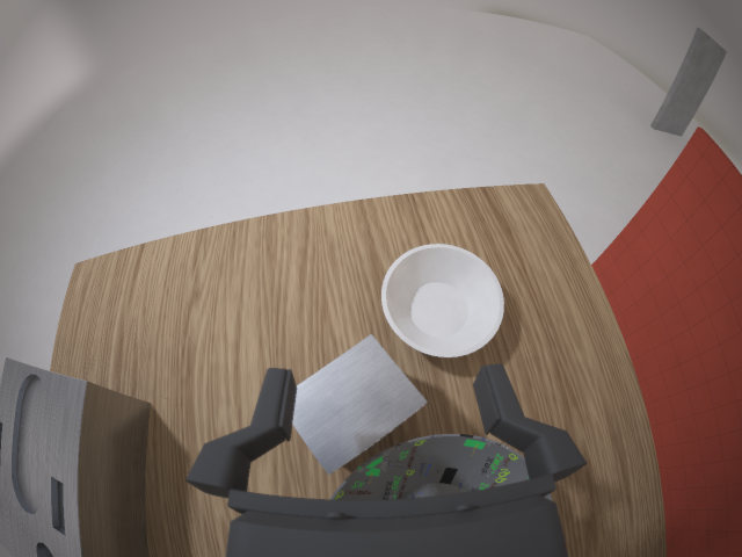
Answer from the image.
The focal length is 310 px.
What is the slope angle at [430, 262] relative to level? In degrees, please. 51°
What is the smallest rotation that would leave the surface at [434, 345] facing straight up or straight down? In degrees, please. 51°
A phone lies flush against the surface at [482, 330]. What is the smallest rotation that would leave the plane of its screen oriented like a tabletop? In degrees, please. 52°
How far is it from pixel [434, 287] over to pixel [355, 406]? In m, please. 0.12 m
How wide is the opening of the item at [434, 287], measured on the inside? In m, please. 0.08 m
